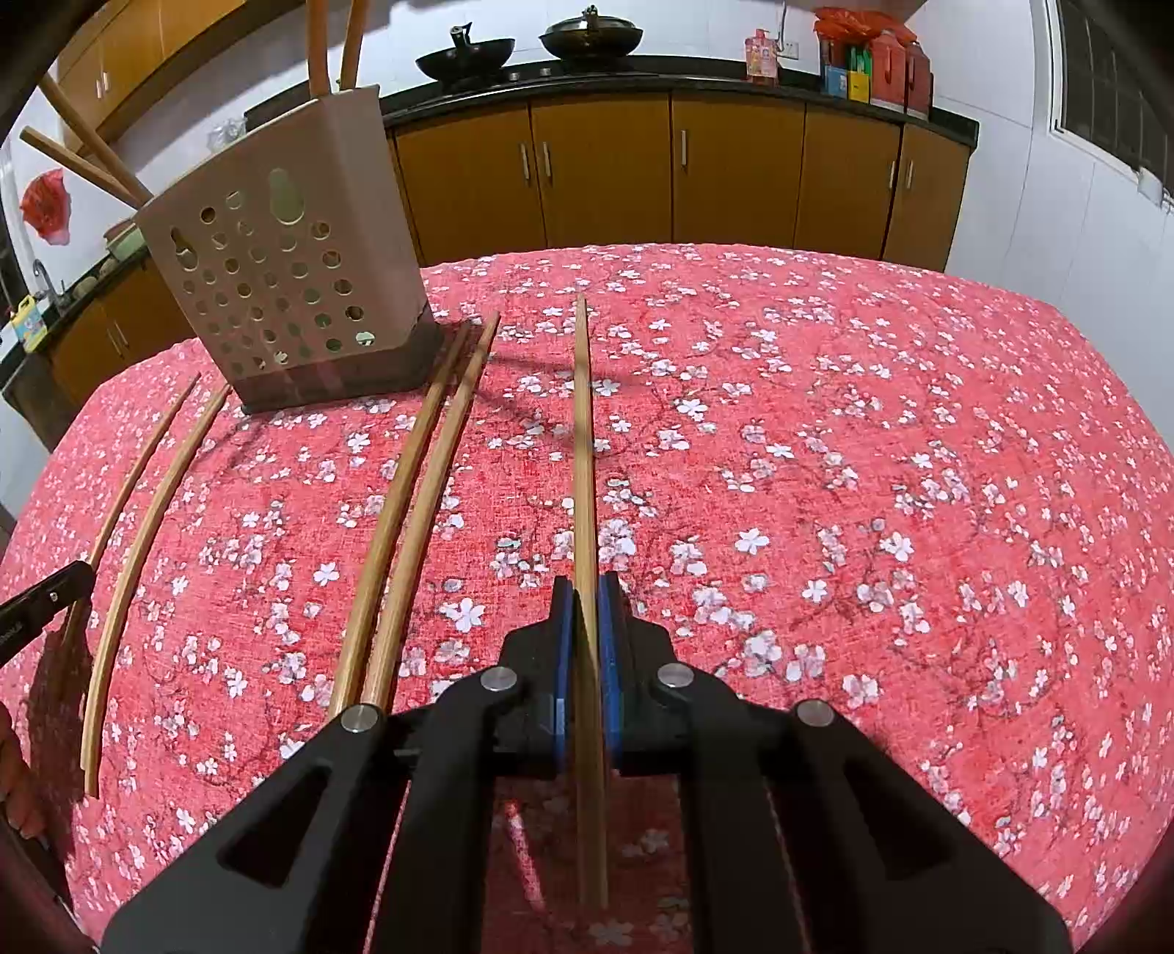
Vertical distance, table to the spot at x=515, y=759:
1.7in
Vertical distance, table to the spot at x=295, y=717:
0.0in
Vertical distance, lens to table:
4.8in
